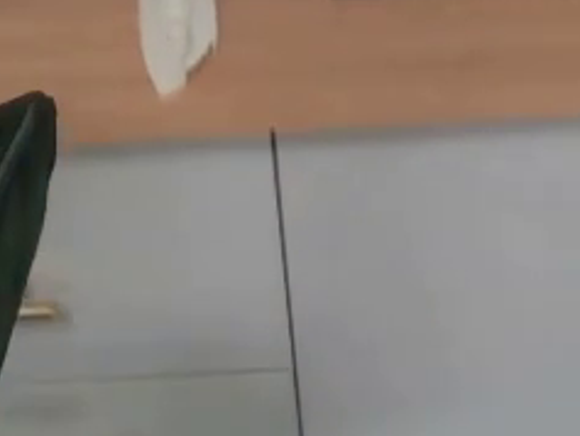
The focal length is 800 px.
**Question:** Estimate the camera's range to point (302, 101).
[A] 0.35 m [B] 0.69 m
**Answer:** A

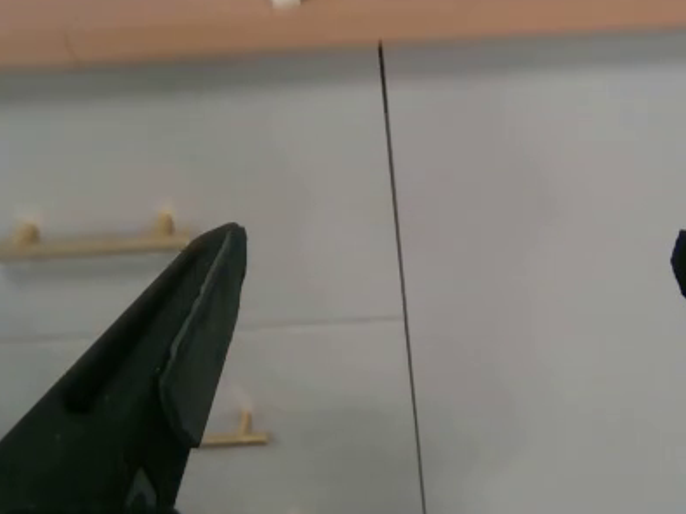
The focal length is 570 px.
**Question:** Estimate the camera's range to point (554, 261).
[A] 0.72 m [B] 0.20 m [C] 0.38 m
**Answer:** C

